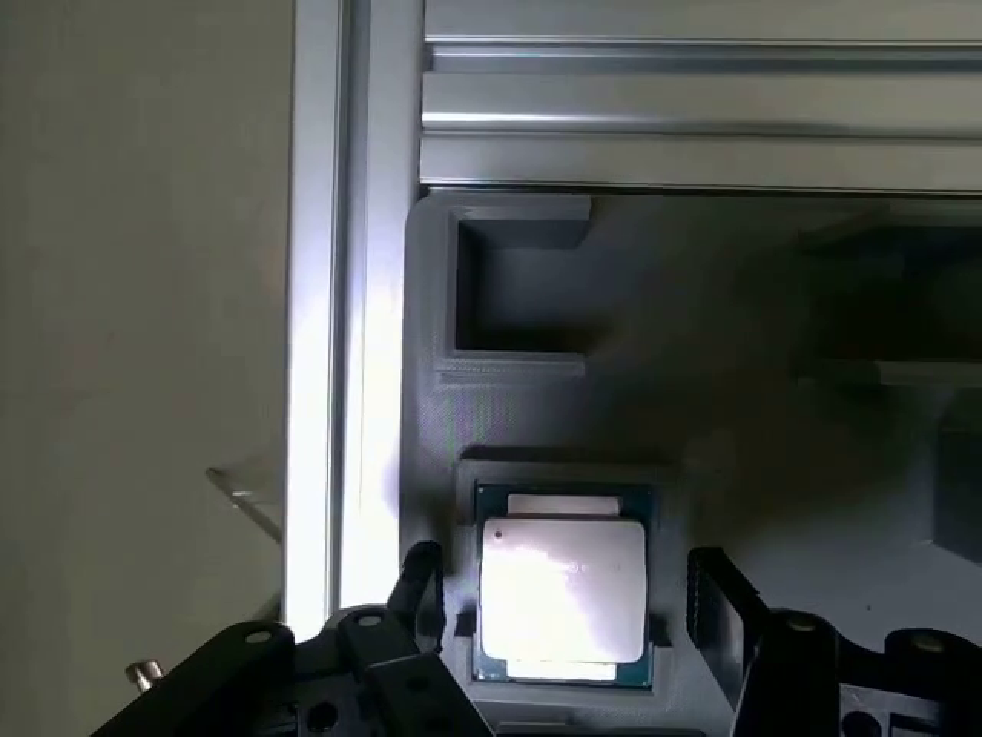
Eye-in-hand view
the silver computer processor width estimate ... 4.1 cm
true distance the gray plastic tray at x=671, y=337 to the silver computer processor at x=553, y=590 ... 7.2 cm
